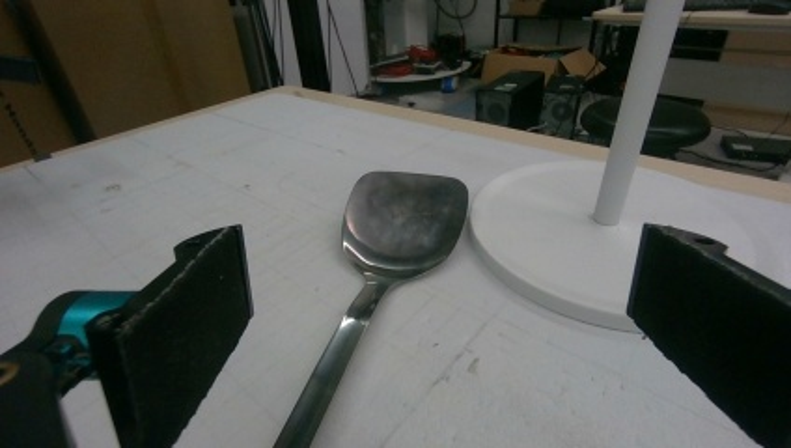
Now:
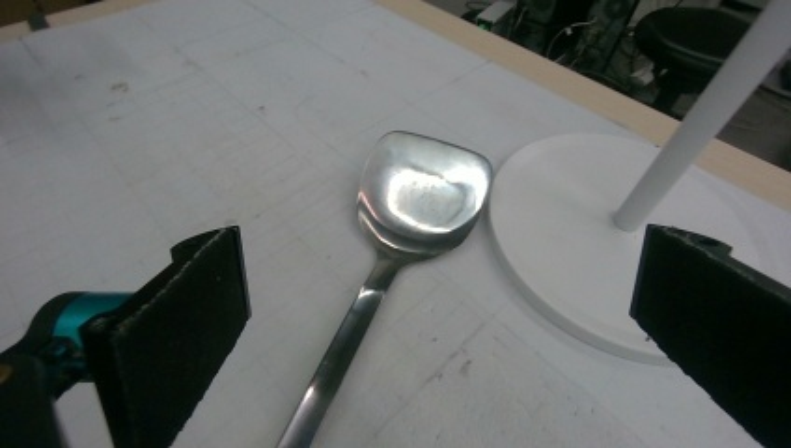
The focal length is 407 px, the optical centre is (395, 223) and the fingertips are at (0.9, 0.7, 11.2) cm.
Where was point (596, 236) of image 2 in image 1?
[580, 233]
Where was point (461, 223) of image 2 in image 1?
[445, 237]
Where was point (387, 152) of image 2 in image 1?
[364, 190]
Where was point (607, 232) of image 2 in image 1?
[589, 229]
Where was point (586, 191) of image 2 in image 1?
[561, 202]
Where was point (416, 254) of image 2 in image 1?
[405, 272]
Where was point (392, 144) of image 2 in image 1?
[369, 183]
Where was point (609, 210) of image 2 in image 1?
[586, 212]
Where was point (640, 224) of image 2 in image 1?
[620, 218]
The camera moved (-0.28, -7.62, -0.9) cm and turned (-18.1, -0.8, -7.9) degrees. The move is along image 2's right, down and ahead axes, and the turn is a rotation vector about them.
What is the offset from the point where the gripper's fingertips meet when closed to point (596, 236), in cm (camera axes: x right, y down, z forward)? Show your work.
In image 1: (580, 233)
Lens distortion: small
With the camera's turn undone = (580, 233) rotated by (18.1, 0.8, 7.9) degrees = (599, 129)
Disparity in y = 129 - 236 = -107 px
Pixels from centre = 129 - 223 = -94 px
Depth = (focal length * move down - pixels from centre * move ahead) / disparity = (407 * (-7.62) - (-94) * (-0.9)) / (-107) = (-3101.34 - 84.6) / (-107) = -3185.94 / (-107) = 29.8 cm
Right of the camera = (x - centre x) * depth / focal length = (596 - 395) * 29.8 / 407 = 14.7 cm
Down from the camera = (y - centre y) * depth / focal length = (236 - 223) * 29.8 / 407 = 1.0 cm
From the fingertips = (right, down, depth) - fingertips = (14.7, 1.0, 29.8) - (0.9, 0.7, 11.2) = (13.8, 0.3, 18.6) cm
If I closed now, would that point be between the fingertips? no
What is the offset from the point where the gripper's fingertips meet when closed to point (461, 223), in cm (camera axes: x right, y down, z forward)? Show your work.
In image 1: (445, 237)
Lens distortion: small
With the camera's turn undone = (445, 237) rotated by (18.1, 0.8, 7.9) degrees = (459, 113)
Disparity in y = 113 - 223 = -110 px
Pixels from centre = 113 - 223 = -110 px
Depth = (focal length * move down - pixels from centre * move ahead) / disparity = (407 * (-7.62) - (-110) * (-0.9)) / (-110) = (-3101.34 - 99) / (-110) = -3200.34 / (-110) = 29.1 cm
Right of the camera = (x - centre x) * depth / focal length = (461 - 395) * 29.1 / 407 = 4.7 cm
Down from the camera = (y - centre y) * depth / focal length = (223 - 223) * 29.1 / 407 = 0.0 cm
From the fingertips = (right, down, depth) - fingertips = (4.7, 0.0, 29.1) - (0.9, 0.7, 11.2) = (3.8, -0.7, 17.9) cm
If I closed now, would that point be between the fingertips? no
